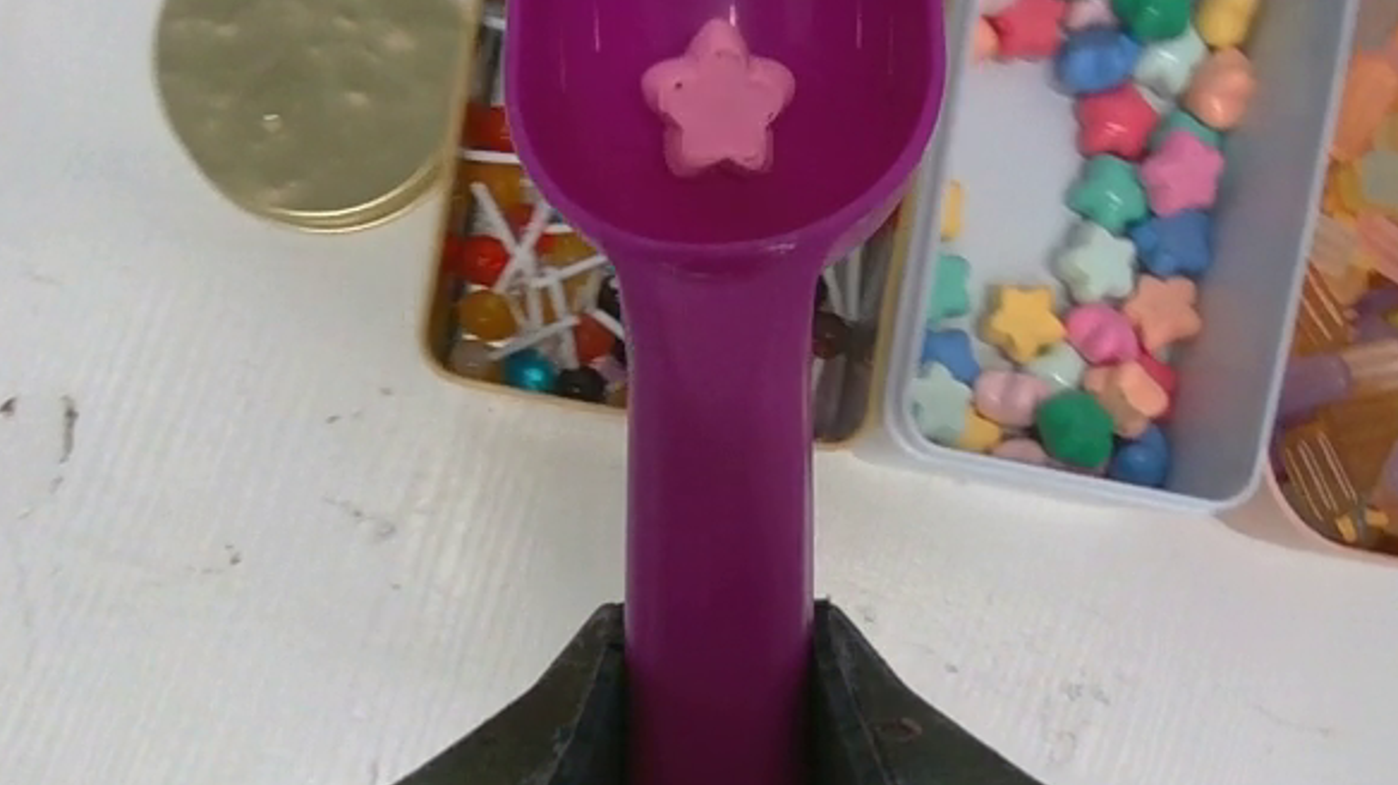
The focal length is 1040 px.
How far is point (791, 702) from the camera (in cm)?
12.0
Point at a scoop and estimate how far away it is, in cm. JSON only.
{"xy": [719, 242], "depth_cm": 12.1}
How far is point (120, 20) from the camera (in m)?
0.28
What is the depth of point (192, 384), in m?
0.28
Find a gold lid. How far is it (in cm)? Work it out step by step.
Position in the image: (310, 51)
Endpoints: (156, 76), (463, 76)
Apparent size = 463 - 156 = 307 px
True size ~ 8.0 cm
Distance = focal length * true size / apparent size = 1040 * 8.0 / 307 = 27.1 cm
